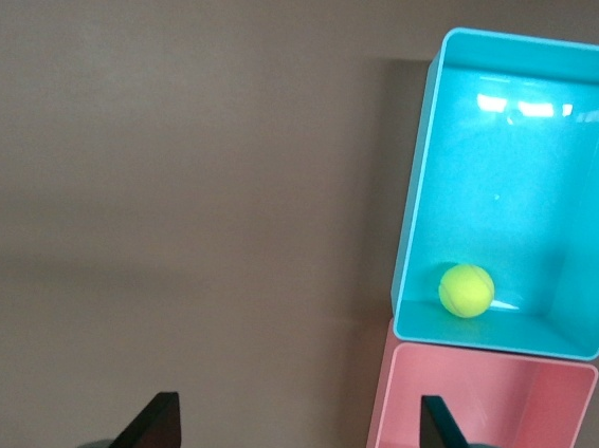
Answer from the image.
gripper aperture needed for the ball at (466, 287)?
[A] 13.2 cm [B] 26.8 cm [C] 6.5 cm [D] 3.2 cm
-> C
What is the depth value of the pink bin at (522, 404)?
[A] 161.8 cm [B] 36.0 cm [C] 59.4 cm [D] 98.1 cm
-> C
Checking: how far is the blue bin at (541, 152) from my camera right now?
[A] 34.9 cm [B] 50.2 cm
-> B
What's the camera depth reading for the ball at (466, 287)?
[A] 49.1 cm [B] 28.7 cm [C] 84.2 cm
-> A
